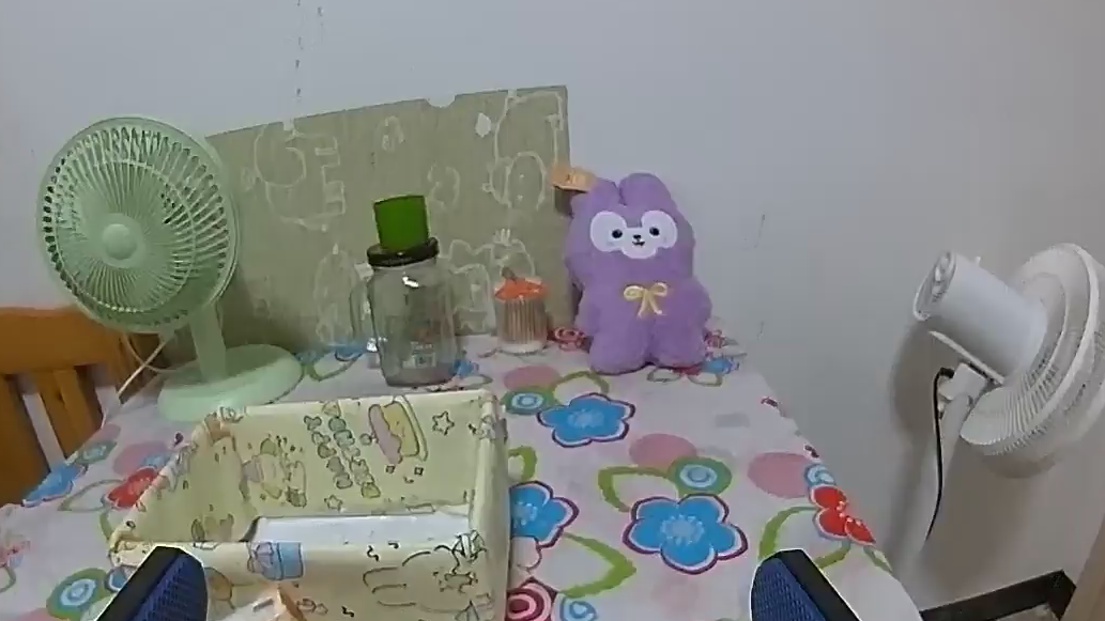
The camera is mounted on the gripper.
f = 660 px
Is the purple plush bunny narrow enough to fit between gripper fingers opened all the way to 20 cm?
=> Yes.
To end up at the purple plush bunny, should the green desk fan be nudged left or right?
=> Right.
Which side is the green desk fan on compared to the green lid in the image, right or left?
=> Left.
